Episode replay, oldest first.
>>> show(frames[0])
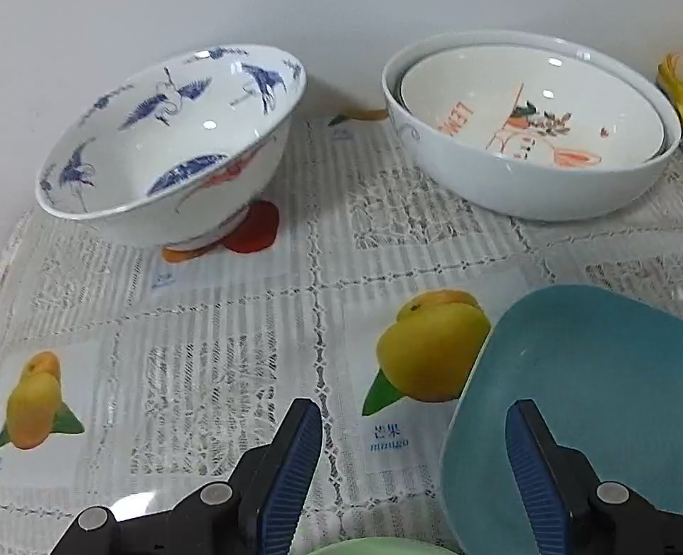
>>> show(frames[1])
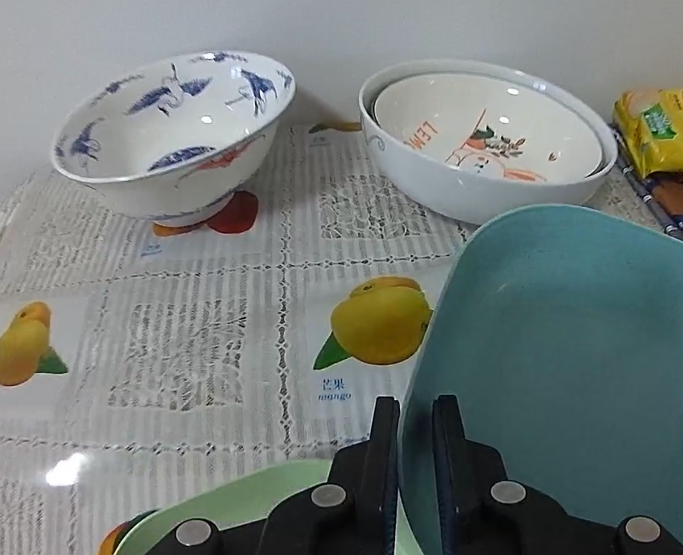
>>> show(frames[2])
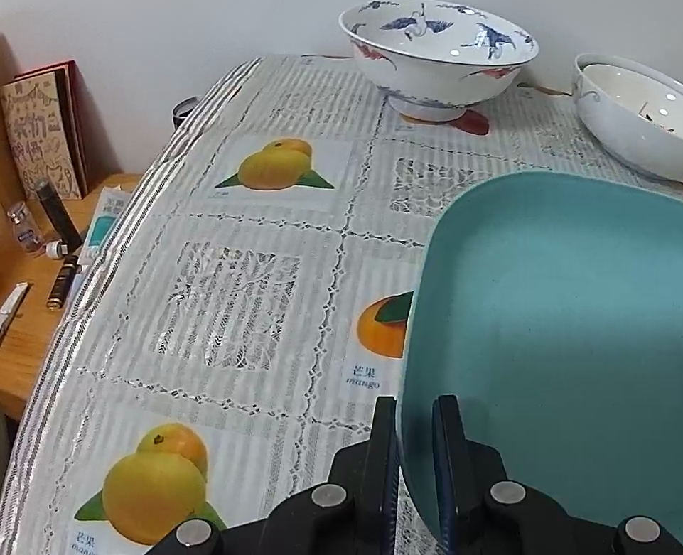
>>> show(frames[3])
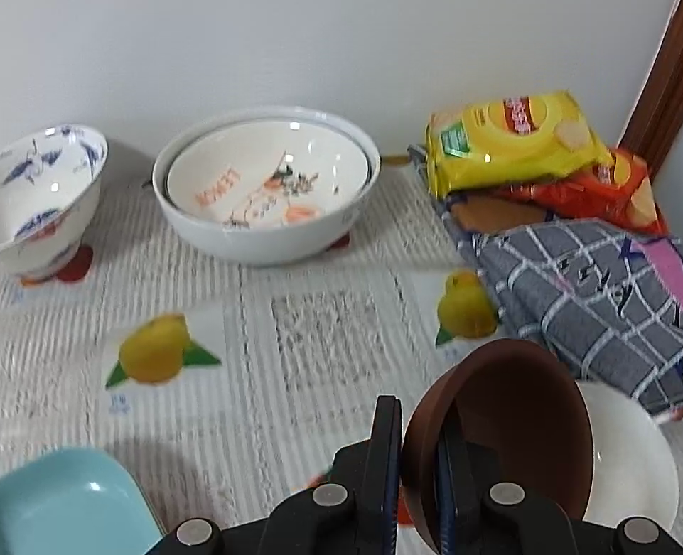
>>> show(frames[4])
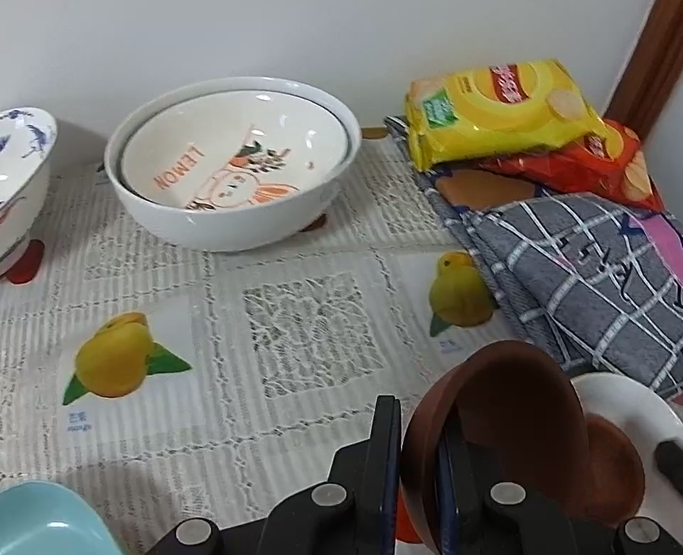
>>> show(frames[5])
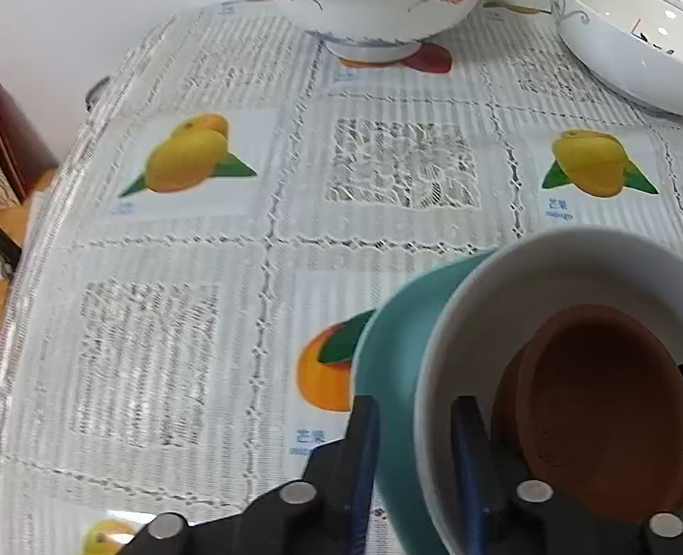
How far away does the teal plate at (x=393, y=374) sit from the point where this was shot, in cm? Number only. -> 13.9
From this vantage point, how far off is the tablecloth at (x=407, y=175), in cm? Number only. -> 22.9
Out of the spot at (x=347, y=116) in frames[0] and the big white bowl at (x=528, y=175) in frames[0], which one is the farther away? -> spot at (x=347, y=116) in frames[0]
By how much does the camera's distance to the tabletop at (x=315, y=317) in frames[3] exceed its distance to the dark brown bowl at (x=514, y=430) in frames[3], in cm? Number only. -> 20.2
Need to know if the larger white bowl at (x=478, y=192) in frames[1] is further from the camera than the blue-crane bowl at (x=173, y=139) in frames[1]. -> No
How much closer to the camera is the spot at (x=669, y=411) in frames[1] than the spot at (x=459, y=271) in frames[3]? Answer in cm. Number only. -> 23.8
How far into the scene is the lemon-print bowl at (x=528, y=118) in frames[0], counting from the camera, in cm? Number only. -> 29.8
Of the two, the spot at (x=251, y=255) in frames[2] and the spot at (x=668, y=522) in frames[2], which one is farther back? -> spot at (x=251, y=255) in frames[2]
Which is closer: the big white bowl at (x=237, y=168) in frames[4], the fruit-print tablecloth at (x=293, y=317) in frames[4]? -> fruit-print tablecloth
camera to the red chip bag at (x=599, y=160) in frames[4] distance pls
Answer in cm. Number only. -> 36.5
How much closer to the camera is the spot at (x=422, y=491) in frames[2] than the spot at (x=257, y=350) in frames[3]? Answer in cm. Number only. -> 20.0
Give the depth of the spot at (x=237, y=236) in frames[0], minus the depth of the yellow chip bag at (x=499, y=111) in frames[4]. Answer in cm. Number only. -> -7.8
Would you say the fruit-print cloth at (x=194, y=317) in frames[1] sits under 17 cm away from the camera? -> No
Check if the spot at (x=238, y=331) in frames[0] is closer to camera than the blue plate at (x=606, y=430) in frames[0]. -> No
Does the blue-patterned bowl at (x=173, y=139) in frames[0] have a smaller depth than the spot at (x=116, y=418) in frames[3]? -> No
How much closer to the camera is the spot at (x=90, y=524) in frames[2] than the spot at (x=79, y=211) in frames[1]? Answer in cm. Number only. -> 15.9
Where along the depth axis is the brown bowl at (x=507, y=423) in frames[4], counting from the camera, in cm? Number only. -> 12.6
